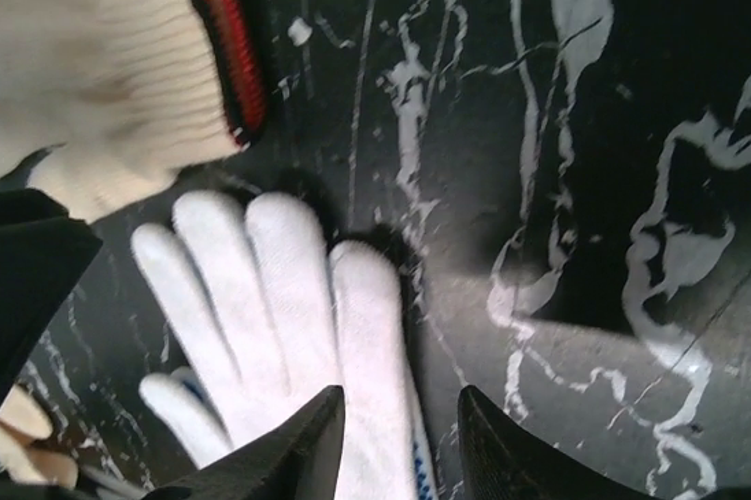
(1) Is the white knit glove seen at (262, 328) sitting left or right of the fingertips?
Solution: left
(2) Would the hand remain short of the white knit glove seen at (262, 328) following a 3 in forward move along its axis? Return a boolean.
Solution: false
